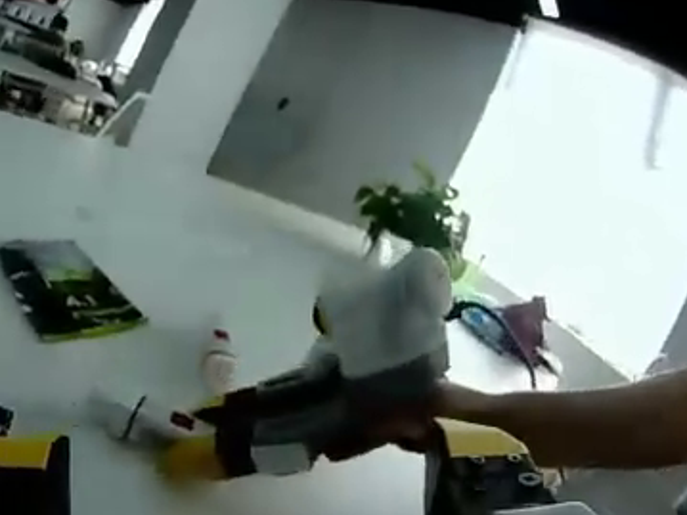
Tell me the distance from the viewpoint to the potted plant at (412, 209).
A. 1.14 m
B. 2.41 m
A
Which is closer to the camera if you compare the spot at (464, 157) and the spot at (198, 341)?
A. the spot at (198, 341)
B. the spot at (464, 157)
A
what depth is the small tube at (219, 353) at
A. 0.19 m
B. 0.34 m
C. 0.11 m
B
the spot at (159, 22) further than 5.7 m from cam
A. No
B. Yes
A
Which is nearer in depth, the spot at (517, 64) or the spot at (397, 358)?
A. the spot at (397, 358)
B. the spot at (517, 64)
A
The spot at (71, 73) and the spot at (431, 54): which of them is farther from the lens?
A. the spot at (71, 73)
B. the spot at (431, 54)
B
